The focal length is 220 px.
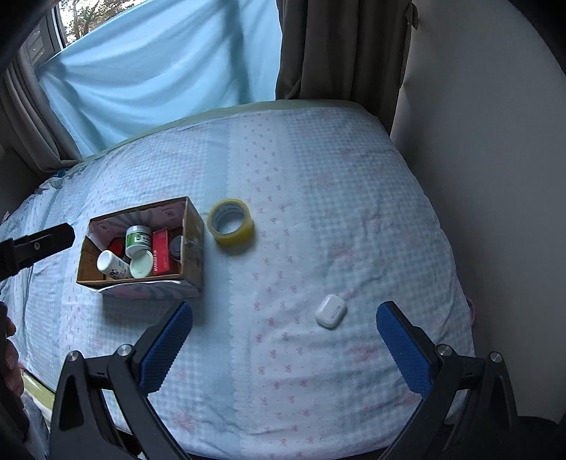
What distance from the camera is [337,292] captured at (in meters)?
0.398

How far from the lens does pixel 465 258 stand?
0.496 meters

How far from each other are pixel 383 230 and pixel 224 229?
1.163 feet

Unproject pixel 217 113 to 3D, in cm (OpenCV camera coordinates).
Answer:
(-24.8, -48.2, 68.3)

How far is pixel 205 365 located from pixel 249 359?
8.7 cm

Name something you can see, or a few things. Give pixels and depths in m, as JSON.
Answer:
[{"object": "tape", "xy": [231, 220], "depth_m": 0.485}, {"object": "earbud case", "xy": [330, 310], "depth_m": 0.369}]

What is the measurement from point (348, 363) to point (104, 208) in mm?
809

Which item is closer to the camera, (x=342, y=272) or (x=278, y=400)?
(x=278, y=400)

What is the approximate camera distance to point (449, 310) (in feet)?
1.152

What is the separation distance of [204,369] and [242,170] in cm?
47.8

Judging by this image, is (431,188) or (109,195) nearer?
(109,195)

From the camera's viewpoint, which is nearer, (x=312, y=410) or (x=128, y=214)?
(x=312, y=410)

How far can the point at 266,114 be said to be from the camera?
0.650 m

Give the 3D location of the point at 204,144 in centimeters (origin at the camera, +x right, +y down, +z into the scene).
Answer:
(-24.8, -31.1, 60.8)

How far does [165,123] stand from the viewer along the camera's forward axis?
889 mm

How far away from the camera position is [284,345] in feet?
1.179

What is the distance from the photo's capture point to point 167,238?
16.74 inches

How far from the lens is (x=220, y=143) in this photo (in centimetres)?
60.3
